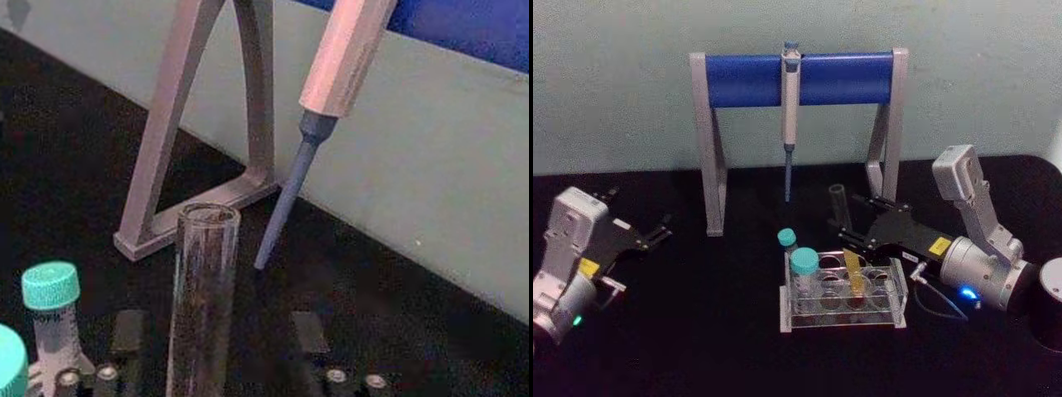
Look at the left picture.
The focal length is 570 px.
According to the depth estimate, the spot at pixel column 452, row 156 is 42.1 centimetres from the camera.
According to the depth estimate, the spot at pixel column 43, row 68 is 68.0 centimetres from the camera.
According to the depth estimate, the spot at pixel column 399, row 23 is 27.4 centimetres from the camera.
